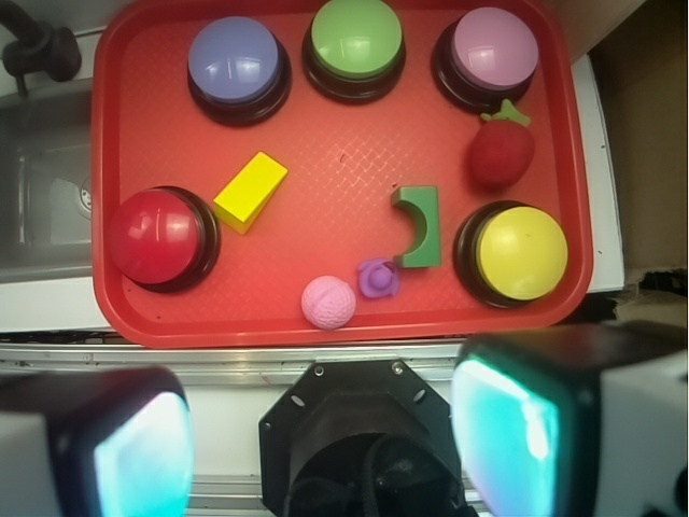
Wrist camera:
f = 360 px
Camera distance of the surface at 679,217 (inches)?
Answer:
10.2 inches.
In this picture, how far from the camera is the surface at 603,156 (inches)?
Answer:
12.4 inches.
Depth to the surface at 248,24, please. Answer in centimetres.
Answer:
26.8 centimetres.
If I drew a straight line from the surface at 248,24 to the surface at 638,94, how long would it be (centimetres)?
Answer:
34.3 centimetres.
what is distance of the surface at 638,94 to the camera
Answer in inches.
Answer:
11.2 inches.
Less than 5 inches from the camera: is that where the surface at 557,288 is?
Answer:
No.
